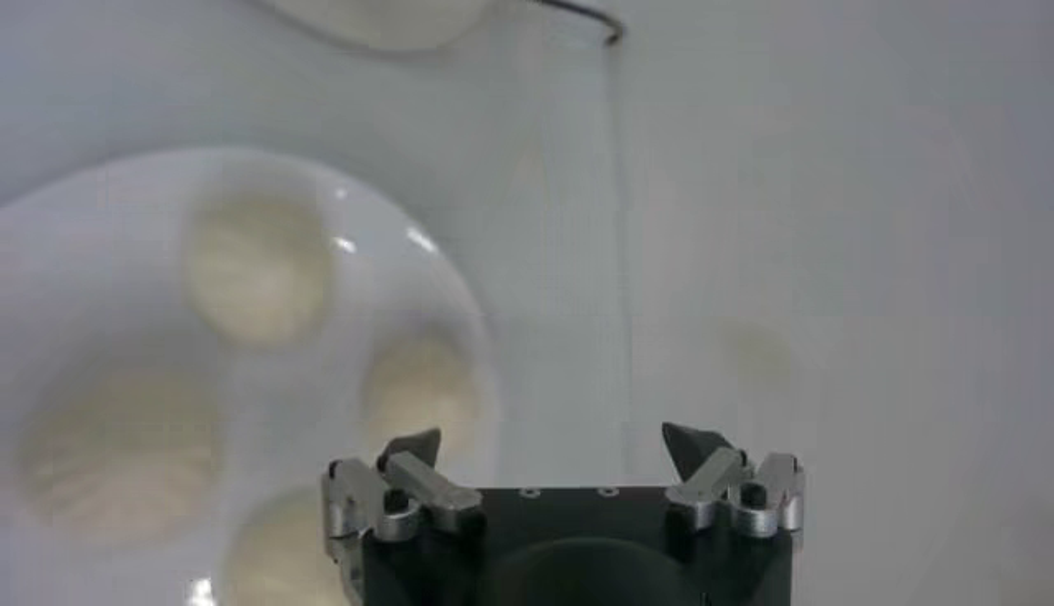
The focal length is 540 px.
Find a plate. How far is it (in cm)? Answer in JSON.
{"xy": [96, 312], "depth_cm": 26.5}
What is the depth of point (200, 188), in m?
0.301
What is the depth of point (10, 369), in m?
0.241
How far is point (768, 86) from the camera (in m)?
0.489
